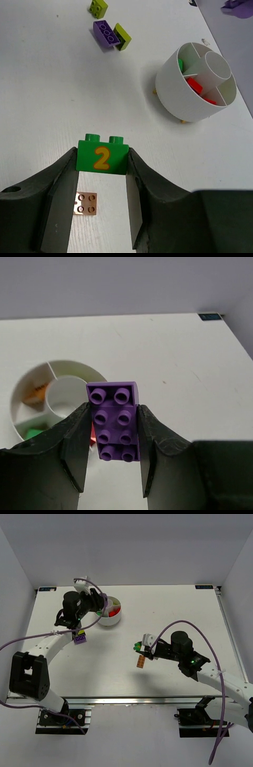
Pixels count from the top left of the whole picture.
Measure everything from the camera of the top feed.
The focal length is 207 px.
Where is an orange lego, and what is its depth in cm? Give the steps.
Position in the image: (86, 202)
Opposite edges: (85, 214), (86, 192)
Size in the image = √((86 − 85)² + (214 − 192)²) = 22 px
Physical size ≈ 3.1 cm
Distance = focal length × physical size / size in the image = 207 × 3.1 / 22 = 29.2 cm
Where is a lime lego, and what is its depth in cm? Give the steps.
Position in the image: (122, 35)
Opposite edges: (113, 30), (126, 46)
Size in the image = √((126 − 113)² + (46 − 30)²) = 21 px
Physical size ≈ 4.4 cm
Distance = focal length × physical size / size in the image = 207 × 4.4 / 21 = 43.4 cm
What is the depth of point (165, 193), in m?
0.072
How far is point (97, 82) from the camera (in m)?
0.402
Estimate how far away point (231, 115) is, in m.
0.531
